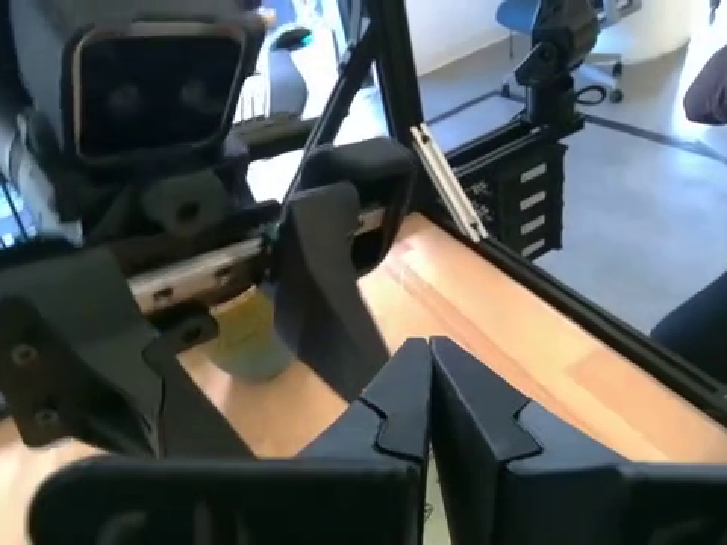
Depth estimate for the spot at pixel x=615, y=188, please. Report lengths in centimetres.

I'd estimate 207.5 cm.

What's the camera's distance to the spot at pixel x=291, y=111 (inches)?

The camera is 32.2 in from the spot at pixel x=291, y=111.

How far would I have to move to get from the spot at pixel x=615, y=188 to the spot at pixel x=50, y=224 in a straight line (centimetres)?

Close to 227.7 cm.

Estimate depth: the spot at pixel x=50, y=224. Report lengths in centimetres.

That's 15.2 cm.

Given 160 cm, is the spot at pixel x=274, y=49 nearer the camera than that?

yes

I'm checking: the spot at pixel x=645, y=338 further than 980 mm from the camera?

no

